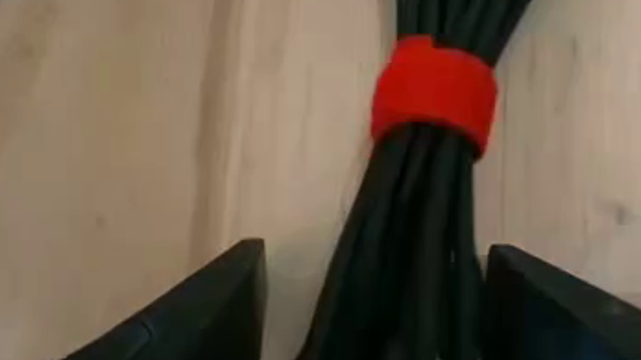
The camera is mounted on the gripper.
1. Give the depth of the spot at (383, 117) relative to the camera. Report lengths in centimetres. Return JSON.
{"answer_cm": 10.2}
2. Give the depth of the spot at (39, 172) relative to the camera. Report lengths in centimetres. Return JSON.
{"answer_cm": 11.6}
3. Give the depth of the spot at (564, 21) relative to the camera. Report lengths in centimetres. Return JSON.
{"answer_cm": 12.8}
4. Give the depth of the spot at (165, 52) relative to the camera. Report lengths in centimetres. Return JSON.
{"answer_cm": 12.4}
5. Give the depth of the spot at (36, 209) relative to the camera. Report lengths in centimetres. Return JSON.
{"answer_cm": 11.3}
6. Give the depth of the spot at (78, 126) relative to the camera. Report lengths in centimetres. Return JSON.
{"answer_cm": 11.8}
